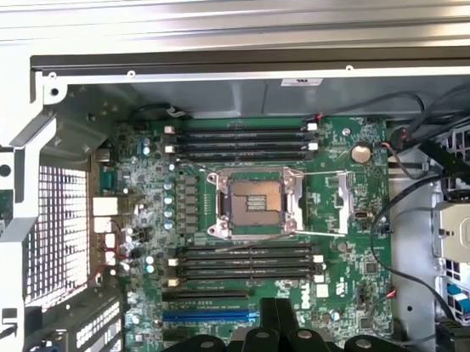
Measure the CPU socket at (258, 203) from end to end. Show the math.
True size ≈ 8.6 cm
Edge pixels: (216, 203), (297, 203)
Size in the image = 297 - 216 = 81 px
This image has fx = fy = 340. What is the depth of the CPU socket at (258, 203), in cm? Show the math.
Depth = focal length × true size / size in the image = 340 × 8.6 / 81 = 36.1 cm
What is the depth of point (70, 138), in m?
0.256
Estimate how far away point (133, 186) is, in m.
0.360
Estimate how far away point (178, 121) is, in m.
0.360
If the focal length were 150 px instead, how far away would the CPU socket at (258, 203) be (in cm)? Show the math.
Depth = focal length × true size / size in the image = 150 × 8.6 / 81 = 15.9 cm
